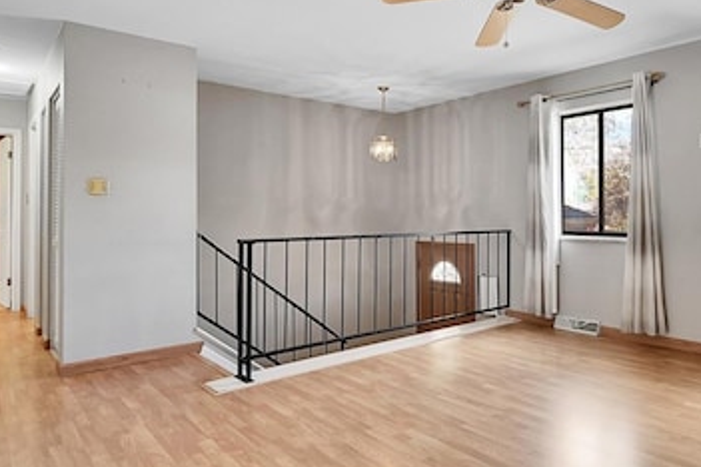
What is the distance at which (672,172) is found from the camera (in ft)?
13.3

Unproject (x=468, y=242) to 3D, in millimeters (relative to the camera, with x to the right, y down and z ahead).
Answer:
(1521, 109, 6335)

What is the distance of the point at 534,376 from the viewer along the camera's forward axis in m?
3.69

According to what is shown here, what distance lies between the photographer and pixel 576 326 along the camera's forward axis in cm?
489

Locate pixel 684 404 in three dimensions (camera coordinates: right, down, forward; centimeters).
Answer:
(210, 108, 294)

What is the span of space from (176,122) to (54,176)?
3.83 feet

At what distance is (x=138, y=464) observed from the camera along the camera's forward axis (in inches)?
111

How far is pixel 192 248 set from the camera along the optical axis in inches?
192

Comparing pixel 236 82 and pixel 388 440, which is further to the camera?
pixel 236 82

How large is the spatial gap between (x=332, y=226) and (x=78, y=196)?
11.3ft

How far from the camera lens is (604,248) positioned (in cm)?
472

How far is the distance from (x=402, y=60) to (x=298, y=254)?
126 inches

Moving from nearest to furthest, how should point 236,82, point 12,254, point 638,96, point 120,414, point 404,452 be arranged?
point 404,452 < point 120,414 < point 638,96 < point 236,82 < point 12,254

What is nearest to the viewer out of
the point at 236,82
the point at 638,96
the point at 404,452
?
the point at 404,452

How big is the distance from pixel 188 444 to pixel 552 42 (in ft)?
12.8

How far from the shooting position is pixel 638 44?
405 cm

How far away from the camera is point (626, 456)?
2.39 m

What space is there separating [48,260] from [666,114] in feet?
18.6

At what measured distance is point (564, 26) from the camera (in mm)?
3734

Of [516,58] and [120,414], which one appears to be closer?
[120,414]

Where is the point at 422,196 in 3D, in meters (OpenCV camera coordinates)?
(1.06, -0.53, 7.16)

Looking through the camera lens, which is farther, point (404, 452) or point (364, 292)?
point (364, 292)

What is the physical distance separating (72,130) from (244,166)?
2382 mm
